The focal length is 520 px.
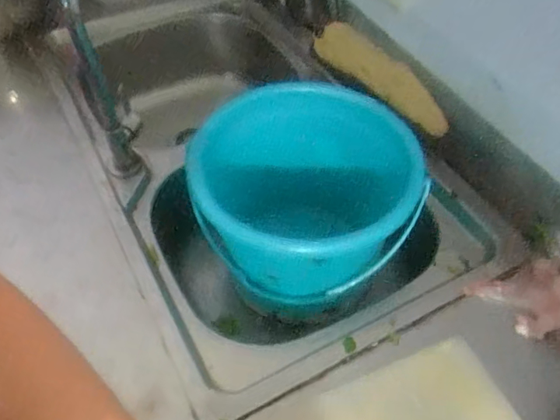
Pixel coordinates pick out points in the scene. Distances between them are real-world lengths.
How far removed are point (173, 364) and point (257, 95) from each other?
1.262ft

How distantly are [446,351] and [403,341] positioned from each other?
4.6 centimetres

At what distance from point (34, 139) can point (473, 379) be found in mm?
675

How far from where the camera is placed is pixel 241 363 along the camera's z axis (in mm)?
552

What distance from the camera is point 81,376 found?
32.7 cm

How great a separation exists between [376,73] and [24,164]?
0.521 m

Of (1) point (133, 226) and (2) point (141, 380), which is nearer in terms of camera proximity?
(2) point (141, 380)

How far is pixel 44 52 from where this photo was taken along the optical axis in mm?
926

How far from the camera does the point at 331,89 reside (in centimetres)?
70.9

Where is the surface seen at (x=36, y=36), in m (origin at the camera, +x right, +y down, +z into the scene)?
(-0.442, -0.315, 0.936)

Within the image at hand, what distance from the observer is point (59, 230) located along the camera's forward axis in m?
0.638

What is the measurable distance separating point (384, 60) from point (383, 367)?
0.449 metres

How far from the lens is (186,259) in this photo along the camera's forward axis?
0.781 metres

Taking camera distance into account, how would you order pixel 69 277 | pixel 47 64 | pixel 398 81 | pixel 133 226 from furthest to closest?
pixel 47 64, pixel 398 81, pixel 133 226, pixel 69 277

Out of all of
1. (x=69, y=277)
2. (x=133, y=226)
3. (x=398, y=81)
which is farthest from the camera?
(x=398, y=81)

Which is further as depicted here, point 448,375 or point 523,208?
point 523,208

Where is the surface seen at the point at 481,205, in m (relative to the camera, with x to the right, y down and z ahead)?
(0.263, -0.006, 0.671)

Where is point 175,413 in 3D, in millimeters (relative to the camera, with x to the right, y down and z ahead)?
(-102, 199, 505)

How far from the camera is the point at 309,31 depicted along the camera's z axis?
917 millimetres

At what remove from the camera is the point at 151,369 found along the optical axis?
0.528 m

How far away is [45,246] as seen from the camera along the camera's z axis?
2.032 ft

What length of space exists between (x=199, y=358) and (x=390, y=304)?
8.89 inches
